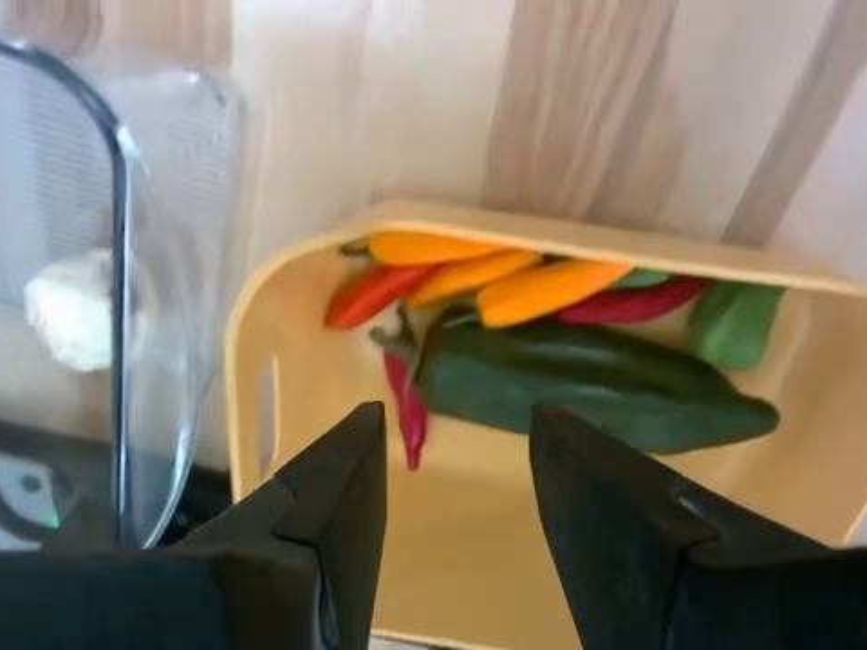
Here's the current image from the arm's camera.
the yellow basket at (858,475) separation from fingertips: 162 mm
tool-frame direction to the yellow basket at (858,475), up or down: down
